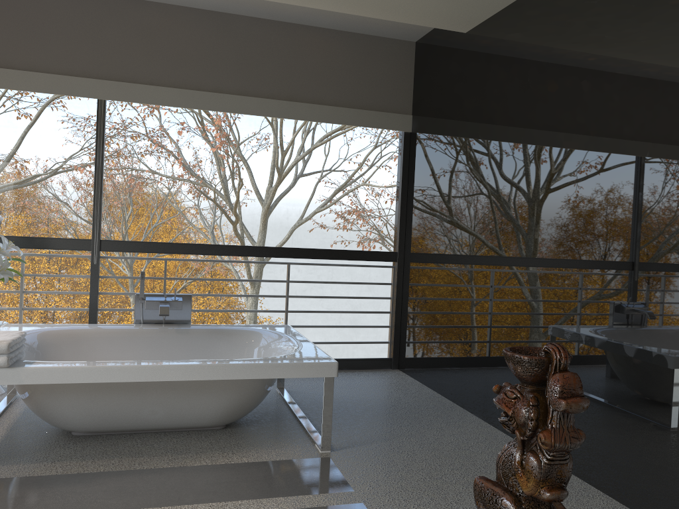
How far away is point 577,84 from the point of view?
3.21 metres

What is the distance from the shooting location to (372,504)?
2.66 metres

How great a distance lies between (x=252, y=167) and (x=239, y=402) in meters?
3.90

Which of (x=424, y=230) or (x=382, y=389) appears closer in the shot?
(x=382, y=389)

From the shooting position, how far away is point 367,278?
7249 millimetres

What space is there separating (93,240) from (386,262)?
3779 mm

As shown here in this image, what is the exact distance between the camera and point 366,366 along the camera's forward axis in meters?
5.35

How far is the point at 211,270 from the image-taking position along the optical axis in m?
33.7

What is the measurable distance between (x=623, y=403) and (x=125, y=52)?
4.23m

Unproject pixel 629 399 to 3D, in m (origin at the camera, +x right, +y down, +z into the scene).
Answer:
(1.36, 0.71, 2.76)

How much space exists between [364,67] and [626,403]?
3564mm

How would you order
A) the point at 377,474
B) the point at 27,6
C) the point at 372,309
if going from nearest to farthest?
the point at 377,474
the point at 27,6
the point at 372,309

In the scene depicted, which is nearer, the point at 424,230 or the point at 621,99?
the point at 621,99

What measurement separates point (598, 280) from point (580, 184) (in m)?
0.53

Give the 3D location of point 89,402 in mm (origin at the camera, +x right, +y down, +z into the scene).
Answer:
(-1334, 823, 3141)

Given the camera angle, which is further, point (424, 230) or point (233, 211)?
point (233, 211)

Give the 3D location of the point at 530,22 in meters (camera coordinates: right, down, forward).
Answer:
(1.18, -1.40, 3.65)

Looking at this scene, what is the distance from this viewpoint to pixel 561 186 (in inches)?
130

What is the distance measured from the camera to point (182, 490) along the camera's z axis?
2.70 metres

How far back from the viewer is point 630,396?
276 cm

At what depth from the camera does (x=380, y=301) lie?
735 cm

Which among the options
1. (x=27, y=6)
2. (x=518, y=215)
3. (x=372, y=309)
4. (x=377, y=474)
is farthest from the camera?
(x=372, y=309)

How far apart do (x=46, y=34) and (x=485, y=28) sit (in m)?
3.28
